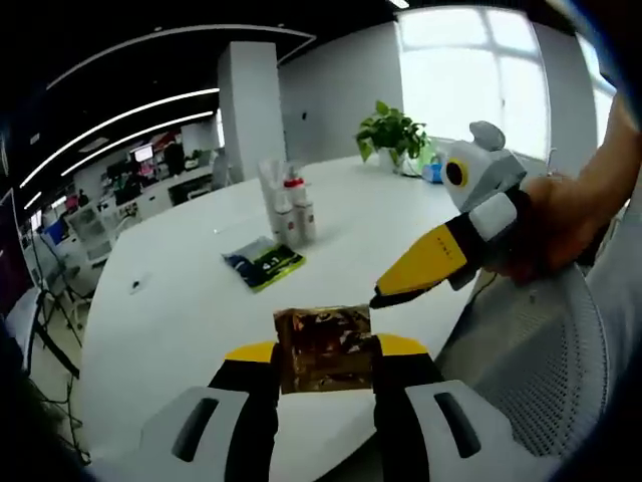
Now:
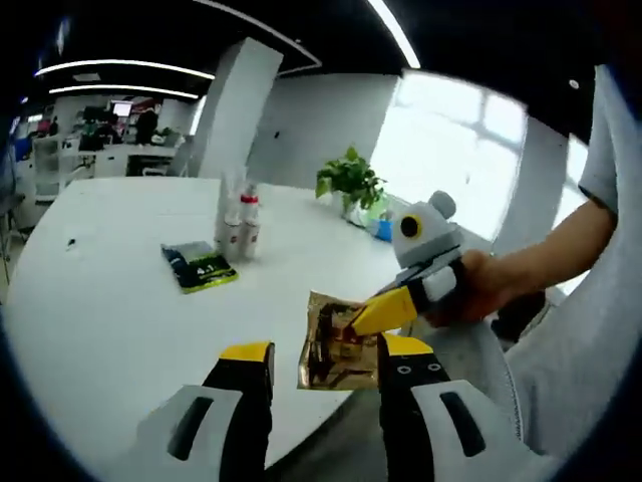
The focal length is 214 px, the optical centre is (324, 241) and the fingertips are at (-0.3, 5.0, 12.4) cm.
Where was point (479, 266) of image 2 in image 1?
[550, 194]
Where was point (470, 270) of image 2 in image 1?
[539, 200]
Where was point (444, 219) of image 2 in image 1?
[491, 152]
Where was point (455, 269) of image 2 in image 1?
[514, 198]
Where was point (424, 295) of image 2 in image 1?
[476, 235]
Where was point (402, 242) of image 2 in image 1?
[453, 190]
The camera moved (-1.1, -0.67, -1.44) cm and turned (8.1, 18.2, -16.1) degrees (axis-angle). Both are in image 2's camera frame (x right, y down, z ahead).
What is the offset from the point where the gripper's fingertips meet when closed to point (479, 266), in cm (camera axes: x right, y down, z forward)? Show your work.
In image 1: (550, 194)
Lens distortion: too large to triangulate
Depth by eye: about 18.1 cm
Right of the camera: about 16.4 cm
Down from the camera: about 2.7 cm
Offset = (right, down, depth) - fingertips = (16.4, 2.7, 18.1) - (-0.3, 5.0, 12.4) = (16.7, -2.3, 5.7) cm
Between the fingers? no
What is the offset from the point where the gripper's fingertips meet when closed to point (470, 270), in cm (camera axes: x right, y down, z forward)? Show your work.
In image 1: (539, 200)
Lens distortion: too large to triangulate
Depth by eye: about 18.4 cm
Right of the camera: about 15.3 cm
Down from the camera: about 3.1 cm
Offset = (right, down, depth) - fingertips = (15.3, 3.1, 18.4) - (-0.3, 5.0, 12.4) = (15.6, -1.9, 6.0) cm
Between the fingers? no
